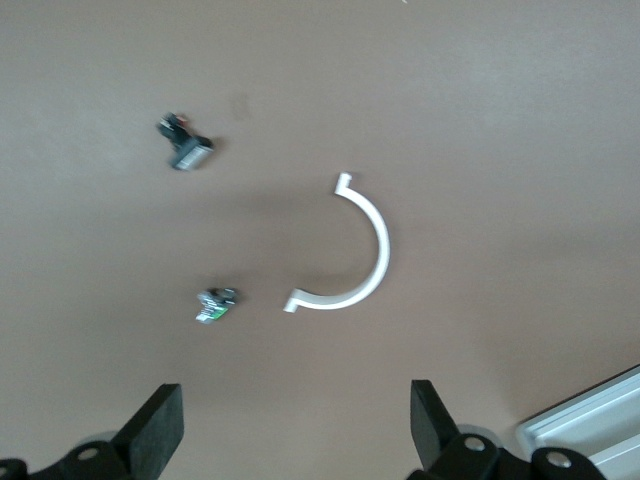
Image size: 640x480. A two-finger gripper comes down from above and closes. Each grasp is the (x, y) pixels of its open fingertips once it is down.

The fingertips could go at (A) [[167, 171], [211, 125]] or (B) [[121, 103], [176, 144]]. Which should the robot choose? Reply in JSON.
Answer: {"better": "A", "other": "finger_hits_object"}

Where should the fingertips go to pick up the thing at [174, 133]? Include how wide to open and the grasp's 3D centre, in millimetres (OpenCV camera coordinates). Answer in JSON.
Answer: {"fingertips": [[157, 119], [209, 163]], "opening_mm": 82, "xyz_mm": [-172, -127, 476]}

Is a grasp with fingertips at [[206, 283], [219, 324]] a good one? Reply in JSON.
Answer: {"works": true}

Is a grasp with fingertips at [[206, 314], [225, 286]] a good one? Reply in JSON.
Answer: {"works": false, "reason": "finger_hits_object"}

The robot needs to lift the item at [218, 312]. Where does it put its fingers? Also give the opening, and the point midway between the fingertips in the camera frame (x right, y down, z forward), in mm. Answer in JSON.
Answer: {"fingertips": [[197, 288], [228, 318]], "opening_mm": 60, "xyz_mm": [-152, 81, 535]}

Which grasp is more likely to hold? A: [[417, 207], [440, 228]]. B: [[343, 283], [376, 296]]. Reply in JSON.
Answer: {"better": "B", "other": "misses"}

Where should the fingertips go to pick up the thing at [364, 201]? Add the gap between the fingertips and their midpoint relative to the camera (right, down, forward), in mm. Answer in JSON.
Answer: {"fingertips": [[364, 267], [388, 277]], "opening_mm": 33, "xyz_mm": [68, 35, 497]}

